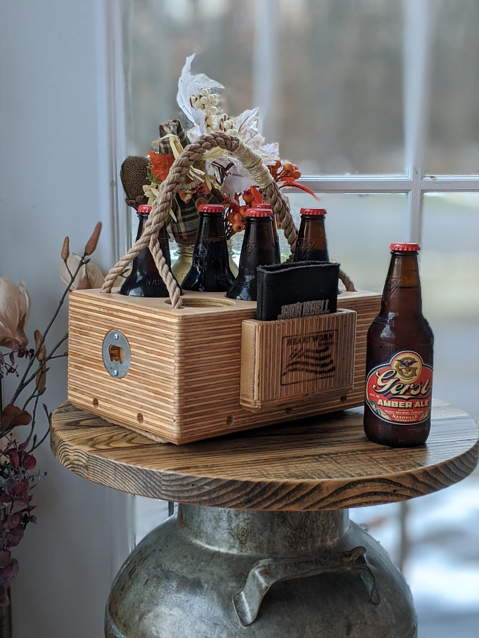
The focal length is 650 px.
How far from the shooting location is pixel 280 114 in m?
1.60

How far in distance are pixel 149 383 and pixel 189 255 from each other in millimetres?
426

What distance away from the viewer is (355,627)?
894mm

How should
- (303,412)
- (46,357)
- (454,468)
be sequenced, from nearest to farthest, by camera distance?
(454,468) → (303,412) → (46,357)

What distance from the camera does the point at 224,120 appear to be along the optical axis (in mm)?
1207

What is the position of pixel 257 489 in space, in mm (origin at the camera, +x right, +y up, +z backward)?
(22, -200, -764)

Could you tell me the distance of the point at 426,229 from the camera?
5.47 feet

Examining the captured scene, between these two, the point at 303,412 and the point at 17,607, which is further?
the point at 17,607

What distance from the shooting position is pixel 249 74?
5.15 ft

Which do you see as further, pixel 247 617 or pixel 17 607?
pixel 17 607

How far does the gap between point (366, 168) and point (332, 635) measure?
1.12 metres

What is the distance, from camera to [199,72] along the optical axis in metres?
1.55

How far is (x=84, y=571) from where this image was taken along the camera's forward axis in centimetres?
172

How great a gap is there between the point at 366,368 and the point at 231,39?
1.01 metres

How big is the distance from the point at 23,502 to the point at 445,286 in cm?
114

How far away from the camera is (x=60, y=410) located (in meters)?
1.05

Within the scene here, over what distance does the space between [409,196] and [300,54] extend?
440 millimetres

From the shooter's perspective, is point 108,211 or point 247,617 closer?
point 247,617

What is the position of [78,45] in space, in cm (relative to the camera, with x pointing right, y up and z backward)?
(-37, 64, -151)

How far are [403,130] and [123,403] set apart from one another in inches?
42.2

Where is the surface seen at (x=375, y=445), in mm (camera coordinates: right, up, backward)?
(188, -175, -900)

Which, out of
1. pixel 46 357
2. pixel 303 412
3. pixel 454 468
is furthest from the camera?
pixel 46 357

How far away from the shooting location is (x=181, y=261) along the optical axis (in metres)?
1.25
